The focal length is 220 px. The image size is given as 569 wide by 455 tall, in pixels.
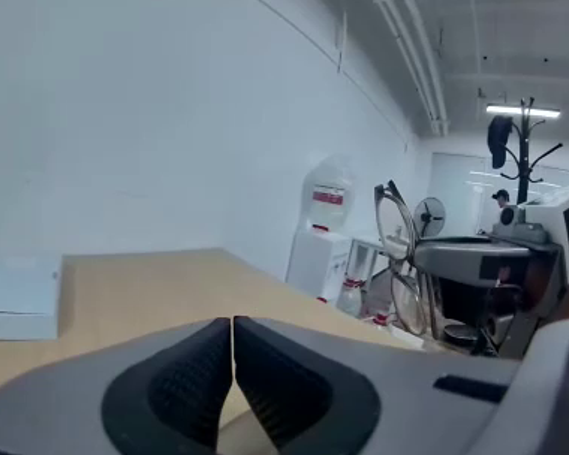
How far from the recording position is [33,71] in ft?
1.05

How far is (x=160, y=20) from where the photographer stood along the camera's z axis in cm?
58.2

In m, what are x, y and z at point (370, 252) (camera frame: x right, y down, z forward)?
(1.068, 0.312, 2.844)

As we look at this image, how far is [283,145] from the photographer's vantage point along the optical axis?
1.30 metres

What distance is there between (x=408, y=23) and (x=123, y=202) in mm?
2748

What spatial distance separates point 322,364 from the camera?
0.08 meters

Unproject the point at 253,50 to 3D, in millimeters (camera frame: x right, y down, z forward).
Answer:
(-116, -924, 965)

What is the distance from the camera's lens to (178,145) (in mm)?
808

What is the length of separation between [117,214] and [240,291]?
53.4 cm

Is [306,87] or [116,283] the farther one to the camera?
[306,87]

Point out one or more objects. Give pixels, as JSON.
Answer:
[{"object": "glasses", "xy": [394, 225]}, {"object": "flat white box", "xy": [0, 297]}]

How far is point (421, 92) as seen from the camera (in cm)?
274.2

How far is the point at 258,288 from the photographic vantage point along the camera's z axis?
2.519 feet

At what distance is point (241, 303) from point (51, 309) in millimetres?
479

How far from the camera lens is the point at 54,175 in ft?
1.57

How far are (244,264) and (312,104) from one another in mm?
1162

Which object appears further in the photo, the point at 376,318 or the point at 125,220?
the point at 376,318
